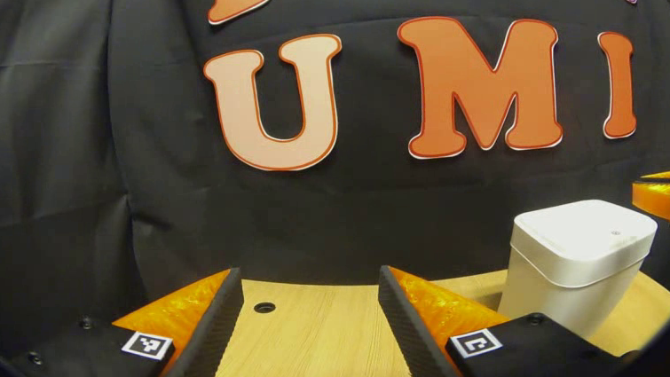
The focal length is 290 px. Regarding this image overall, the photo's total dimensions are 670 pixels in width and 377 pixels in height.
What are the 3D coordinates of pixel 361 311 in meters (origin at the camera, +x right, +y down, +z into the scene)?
(0.061, 0.302, 0.557)

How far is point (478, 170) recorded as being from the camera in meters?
0.52

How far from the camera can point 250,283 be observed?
2.302 feet

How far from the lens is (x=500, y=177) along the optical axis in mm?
521

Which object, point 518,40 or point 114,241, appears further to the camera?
point 114,241

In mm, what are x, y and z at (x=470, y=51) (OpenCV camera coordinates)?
(270, -285, 440)

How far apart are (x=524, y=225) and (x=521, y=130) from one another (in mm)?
235

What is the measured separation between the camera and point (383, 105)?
51.0 centimetres

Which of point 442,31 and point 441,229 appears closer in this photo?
point 442,31

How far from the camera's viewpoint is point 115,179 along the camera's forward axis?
1.875ft

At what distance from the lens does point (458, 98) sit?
0.48m

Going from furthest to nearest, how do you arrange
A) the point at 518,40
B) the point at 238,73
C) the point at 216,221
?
the point at 216,221
the point at 238,73
the point at 518,40

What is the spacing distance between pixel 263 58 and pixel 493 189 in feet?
1.90

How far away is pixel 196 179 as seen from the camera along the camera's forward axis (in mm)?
633

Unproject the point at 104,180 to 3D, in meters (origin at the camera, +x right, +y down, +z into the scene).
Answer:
(-0.568, 0.001, 0.537)

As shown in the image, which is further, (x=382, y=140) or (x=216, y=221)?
(x=216, y=221)

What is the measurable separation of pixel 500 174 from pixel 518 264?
9.37 inches

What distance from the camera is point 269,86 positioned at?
1.784ft

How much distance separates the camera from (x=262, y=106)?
56.2 cm

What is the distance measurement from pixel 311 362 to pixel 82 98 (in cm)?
82.1

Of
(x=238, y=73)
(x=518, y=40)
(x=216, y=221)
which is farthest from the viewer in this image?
(x=216, y=221)

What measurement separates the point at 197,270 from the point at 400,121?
64.8cm

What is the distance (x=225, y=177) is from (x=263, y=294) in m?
0.34
